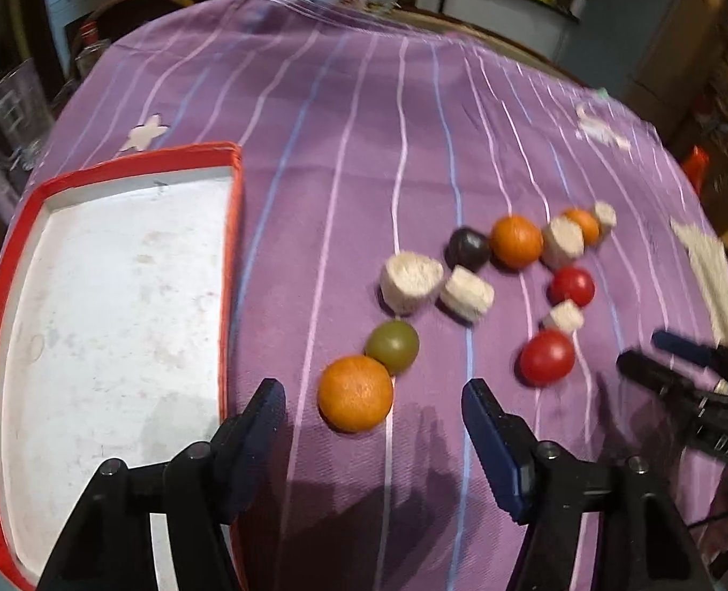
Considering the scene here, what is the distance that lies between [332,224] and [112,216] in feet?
0.560

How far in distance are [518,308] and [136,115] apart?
388mm

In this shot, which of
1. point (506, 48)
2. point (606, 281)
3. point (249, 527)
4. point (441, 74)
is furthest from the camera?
point (506, 48)

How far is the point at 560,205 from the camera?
9.81 inches

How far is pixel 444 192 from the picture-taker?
0.231 meters

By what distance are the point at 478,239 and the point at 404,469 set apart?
137 millimetres

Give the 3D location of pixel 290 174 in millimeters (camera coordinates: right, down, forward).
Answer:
(-52, -86, 220)

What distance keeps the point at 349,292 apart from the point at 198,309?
8.7 centimetres

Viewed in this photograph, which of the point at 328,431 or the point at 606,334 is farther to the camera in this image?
the point at 606,334

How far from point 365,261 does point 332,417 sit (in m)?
0.095

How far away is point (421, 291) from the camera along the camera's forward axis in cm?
16.2

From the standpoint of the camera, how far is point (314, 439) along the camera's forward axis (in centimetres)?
14.7

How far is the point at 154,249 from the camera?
0.180 metres

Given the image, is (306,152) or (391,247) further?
(306,152)

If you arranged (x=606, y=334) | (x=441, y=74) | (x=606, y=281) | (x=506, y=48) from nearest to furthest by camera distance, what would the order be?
(x=606, y=334) < (x=606, y=281) < (x=441, y=74) < (x=506, y=48)

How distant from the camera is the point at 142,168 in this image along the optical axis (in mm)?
191

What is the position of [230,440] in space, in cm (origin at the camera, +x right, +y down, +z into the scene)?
(-3.8, 4.1, 8.1)

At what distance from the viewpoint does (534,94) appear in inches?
14.40

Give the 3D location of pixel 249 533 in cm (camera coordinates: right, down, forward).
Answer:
(-5.6, 11.3, 12.0)

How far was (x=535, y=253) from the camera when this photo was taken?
19.1cm

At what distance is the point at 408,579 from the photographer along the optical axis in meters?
0.116

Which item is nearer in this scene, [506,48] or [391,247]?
[391,247]

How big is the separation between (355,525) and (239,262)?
15.6cm
